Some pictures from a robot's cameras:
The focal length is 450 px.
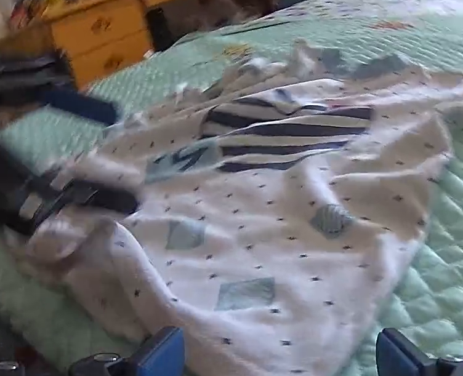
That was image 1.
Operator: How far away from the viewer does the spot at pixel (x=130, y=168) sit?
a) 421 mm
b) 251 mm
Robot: a
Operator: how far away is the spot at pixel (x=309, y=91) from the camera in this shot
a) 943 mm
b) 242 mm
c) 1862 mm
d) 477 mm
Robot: d
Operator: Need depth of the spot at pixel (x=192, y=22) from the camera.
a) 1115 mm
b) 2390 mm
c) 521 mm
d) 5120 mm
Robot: b
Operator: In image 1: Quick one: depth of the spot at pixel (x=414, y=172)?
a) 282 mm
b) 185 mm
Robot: a
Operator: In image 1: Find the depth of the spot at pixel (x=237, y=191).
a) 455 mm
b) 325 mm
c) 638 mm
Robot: b
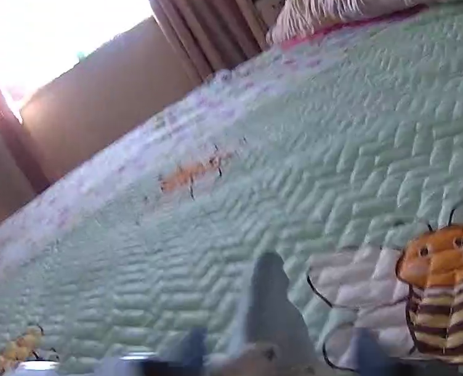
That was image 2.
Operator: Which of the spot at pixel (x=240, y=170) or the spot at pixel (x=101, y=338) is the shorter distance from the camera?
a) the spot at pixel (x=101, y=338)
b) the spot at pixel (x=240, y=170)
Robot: a
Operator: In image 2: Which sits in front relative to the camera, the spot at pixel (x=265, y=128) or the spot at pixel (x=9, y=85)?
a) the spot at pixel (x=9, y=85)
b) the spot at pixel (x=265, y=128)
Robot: b
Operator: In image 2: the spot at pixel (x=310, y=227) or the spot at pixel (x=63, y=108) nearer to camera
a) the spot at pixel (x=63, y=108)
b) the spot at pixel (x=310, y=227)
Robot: b
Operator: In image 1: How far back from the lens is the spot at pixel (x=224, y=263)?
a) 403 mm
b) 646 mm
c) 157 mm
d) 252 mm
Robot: d
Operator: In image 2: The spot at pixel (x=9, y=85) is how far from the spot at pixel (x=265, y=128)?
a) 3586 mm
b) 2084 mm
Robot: b
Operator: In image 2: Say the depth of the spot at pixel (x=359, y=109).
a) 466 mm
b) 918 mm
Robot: a
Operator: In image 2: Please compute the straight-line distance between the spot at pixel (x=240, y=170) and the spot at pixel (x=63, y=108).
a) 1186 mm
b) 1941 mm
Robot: b
